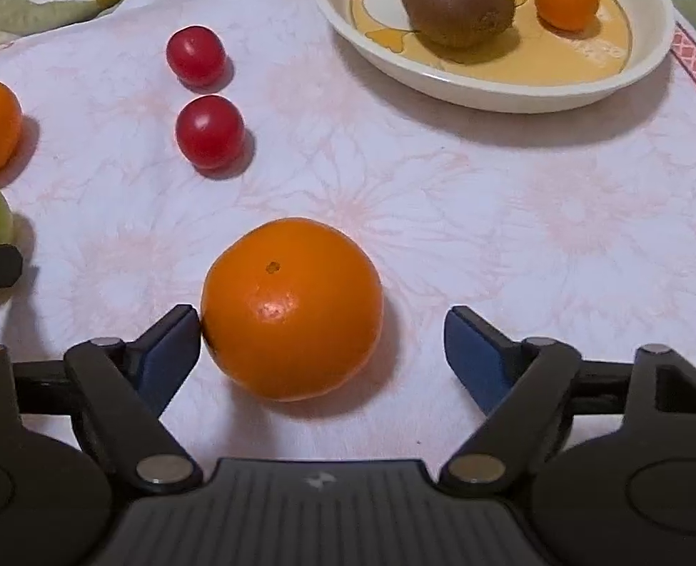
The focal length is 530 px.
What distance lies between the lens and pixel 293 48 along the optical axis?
0.265m

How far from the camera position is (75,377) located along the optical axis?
0.267 ft

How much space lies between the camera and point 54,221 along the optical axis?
226mm

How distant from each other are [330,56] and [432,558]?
25.8 cm

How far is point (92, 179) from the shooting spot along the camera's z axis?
0.236 metres

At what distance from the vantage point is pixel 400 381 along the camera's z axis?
0.186m

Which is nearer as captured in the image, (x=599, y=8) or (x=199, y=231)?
(x=199, y=231)

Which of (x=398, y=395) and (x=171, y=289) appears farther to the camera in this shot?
(x=171, y=289)

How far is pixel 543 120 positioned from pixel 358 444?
0.546ft

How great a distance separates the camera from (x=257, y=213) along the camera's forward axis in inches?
8.71

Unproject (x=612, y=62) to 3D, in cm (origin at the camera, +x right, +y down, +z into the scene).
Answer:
(14.2, -10.9, 23.9)

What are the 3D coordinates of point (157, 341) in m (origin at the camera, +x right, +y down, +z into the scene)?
(-0.042, 0.014, 0.114)

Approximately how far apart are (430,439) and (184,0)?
0.988 ft

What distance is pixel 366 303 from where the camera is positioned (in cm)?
16.1

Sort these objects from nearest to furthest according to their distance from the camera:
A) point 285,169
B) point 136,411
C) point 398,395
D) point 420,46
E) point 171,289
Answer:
point 136,411
point 398,395
point 171,289
point 285,169
point 420,46

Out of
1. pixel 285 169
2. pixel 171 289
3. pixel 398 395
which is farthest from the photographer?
pixel 285 169

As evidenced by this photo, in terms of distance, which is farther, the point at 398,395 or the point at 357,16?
the point at 357,16

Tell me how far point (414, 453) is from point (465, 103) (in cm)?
14.5

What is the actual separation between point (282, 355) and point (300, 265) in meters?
0.027

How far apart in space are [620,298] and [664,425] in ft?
0.462

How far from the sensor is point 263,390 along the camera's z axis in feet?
0.521

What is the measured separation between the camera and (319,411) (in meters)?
0.183

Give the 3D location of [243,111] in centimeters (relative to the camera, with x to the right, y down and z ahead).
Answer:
(-5.1, -8.3, 24.8)
